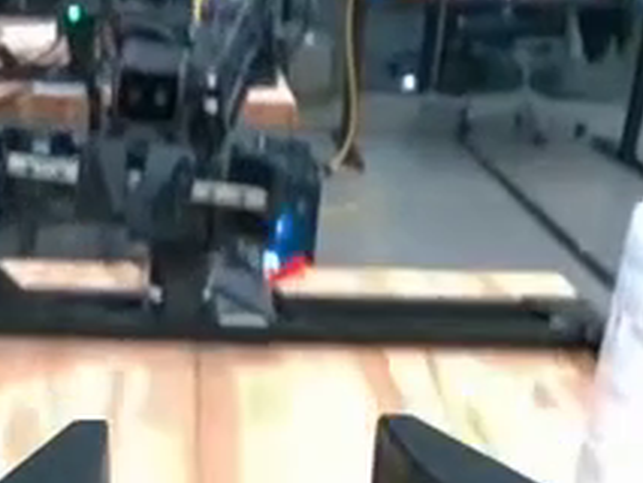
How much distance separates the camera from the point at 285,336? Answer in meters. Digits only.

0.855

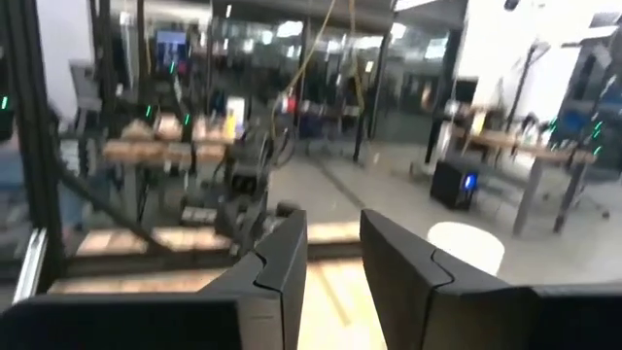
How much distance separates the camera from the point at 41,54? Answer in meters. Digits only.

0.491

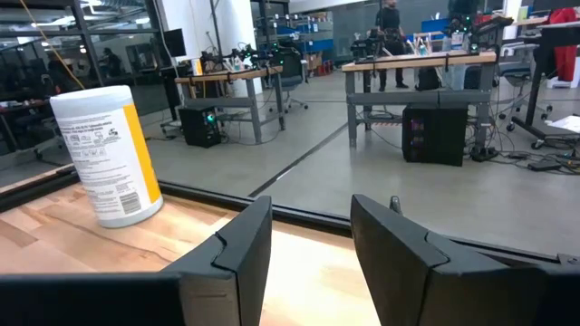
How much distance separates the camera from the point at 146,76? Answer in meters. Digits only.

4.858

